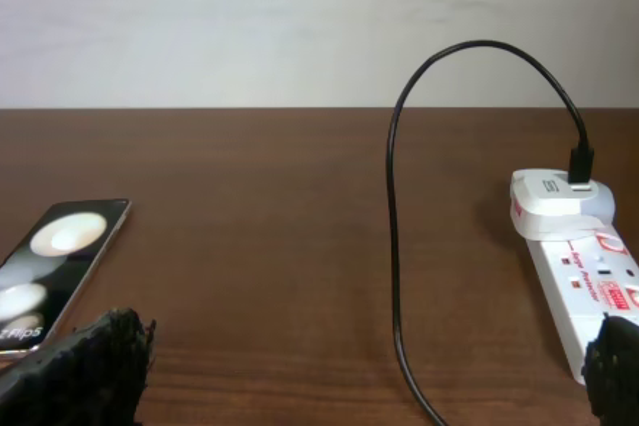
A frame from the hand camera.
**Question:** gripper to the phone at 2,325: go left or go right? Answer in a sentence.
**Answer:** Relative to my fingers, the phone at 2,325 is on my left.

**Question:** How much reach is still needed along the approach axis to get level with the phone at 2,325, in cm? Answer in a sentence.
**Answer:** Counting only the direction the gripper points, the phone at 2,325 is ahead of the jaw tips by 16.5 centimeters.

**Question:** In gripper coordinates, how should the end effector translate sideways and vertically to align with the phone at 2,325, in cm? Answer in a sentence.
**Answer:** Aligning the claw with the phone at 2,325 in gripper coordinates takes 24.9 centimeters left and 15.7 centimeters down.

